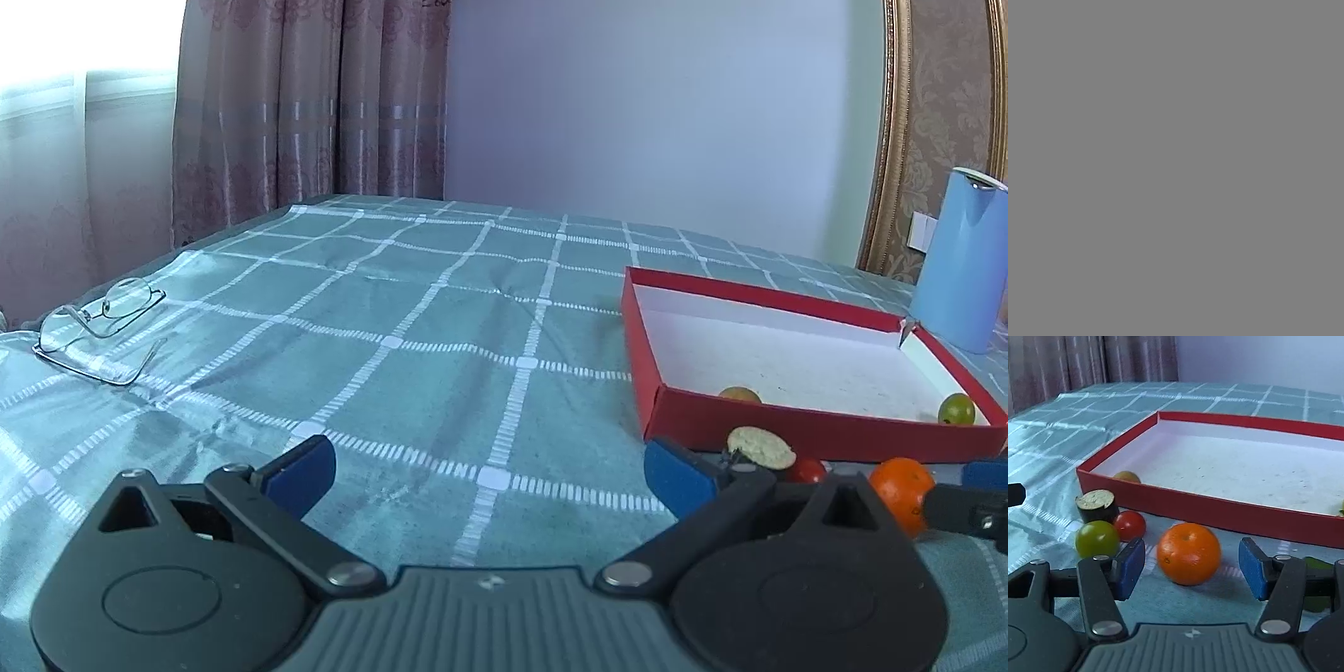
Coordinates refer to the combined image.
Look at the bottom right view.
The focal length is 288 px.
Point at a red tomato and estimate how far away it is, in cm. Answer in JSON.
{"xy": [1129, 525], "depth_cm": 21.7}
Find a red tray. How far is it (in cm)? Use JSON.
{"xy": [1272, 517], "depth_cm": 20.7}
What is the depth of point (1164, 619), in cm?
15.8
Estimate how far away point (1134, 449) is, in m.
0.362
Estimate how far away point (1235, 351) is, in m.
1.222
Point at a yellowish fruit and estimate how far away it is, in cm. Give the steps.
Pixel: (1127, 477)
Edges: (1115, 473), (1139, 478)
Size in pixels = sqrt((1139 - 1115)**2 + (478 - 473)**2) = 25 px
Real size ~ 2.4 cm
Depth = focal length * real size / size in pixels = 288 * 2.4 / 25 = 27.6 cm
